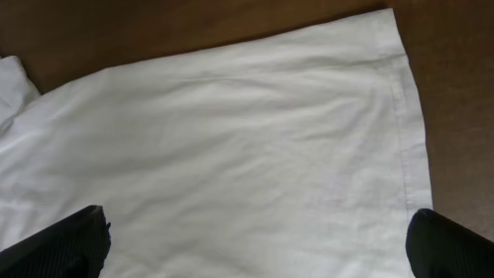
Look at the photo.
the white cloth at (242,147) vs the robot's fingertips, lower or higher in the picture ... higher
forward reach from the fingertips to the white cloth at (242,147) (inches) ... 7.4
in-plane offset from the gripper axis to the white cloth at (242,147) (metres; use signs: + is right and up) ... [-0.016, -0.091]
